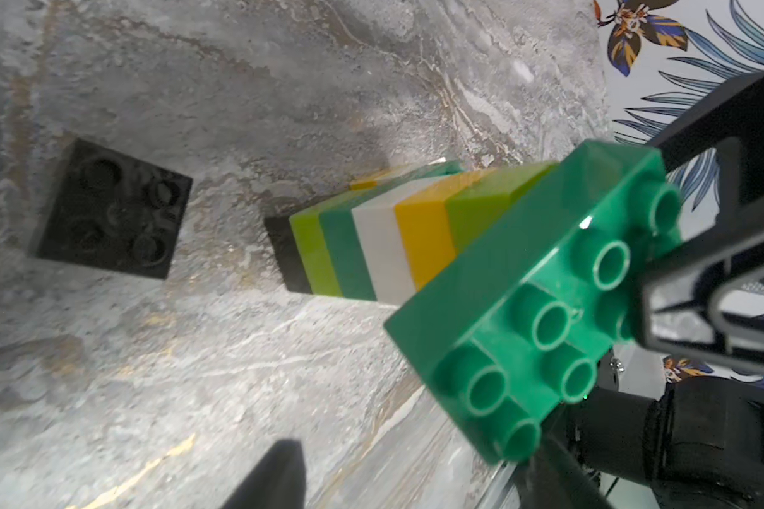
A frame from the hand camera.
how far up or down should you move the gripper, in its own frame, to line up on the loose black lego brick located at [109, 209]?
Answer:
38 millimeters up
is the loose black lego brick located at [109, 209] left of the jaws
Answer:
Yes
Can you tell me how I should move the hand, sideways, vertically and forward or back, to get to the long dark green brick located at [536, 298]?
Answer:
22 millimeters to the right, then 41 millimeters up, then 2 millimeters forward
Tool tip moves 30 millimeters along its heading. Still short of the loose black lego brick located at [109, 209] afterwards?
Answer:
Yes
